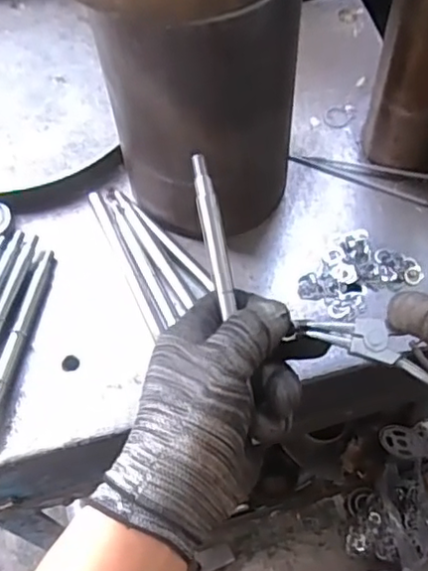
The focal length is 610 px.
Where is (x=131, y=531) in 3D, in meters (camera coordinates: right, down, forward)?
(-0.041, 0.121, 0.285)

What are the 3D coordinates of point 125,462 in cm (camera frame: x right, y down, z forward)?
(-4.5, 9.0, 30.1)

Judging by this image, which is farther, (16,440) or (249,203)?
(249,203)

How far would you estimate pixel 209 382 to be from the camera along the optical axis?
30.3cm

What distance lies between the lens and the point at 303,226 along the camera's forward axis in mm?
523

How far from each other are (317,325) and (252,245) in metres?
0.183

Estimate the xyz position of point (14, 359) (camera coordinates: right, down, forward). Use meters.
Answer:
(-0.147, 0.058, 0.460)

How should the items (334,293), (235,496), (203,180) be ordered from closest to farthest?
(235,496) < (203,180) < (334,293)

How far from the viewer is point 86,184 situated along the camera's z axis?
1.828 ft

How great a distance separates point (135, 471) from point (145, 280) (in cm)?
21.5

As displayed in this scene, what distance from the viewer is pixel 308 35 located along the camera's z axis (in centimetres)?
64.8

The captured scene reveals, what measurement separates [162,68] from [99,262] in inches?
6.44

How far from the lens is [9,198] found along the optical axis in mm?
542

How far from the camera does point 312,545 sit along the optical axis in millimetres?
776

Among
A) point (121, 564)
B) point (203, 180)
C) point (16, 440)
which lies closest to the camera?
point (121, 564)

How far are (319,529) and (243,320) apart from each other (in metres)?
0.581

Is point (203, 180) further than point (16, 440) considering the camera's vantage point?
No

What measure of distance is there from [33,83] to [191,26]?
10.34 inches

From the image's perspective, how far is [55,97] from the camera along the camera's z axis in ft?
1.904

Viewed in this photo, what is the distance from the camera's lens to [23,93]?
586mm

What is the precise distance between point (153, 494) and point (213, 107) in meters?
0.246

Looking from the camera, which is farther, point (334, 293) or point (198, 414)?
point (334, 293)

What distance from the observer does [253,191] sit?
484mm
